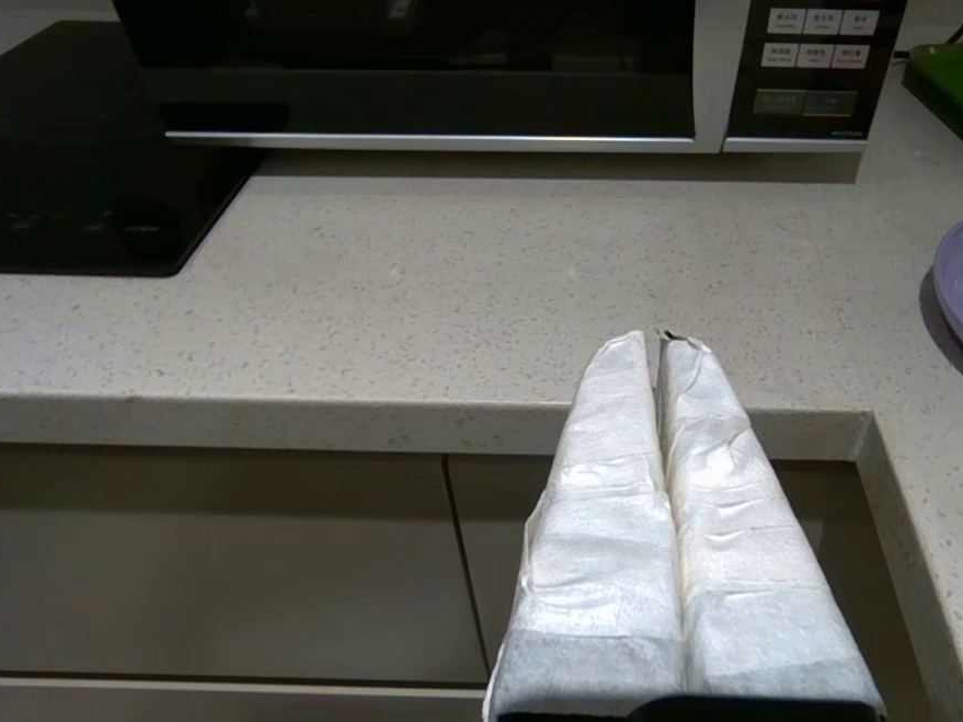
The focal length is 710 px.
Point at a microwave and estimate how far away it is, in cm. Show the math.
Location: (368, 75)
Edges: (142, 76), (884, 76)
Apparent span = 884 - 142 = 742 px
True span ~ 47.1 cm
Depth = focal length * true span / apparent span = 710 * 47.1 / 742 = 45.1 cm
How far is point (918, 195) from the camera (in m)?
0.48
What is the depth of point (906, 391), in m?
0.35
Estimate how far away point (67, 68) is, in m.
0.62
